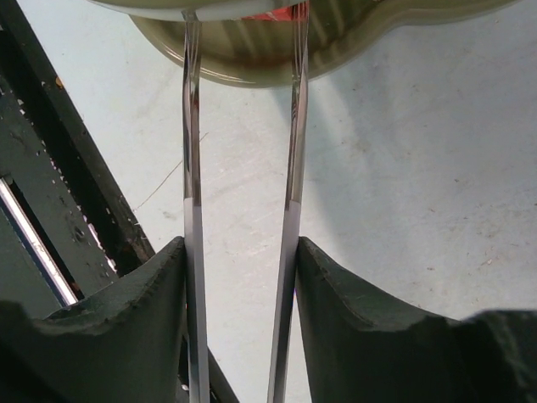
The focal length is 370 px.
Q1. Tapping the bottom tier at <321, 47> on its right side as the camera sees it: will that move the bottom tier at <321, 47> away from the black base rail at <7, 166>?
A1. no

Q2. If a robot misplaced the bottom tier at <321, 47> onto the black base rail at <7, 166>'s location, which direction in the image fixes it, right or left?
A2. right

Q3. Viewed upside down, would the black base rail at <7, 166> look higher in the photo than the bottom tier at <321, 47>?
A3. yes

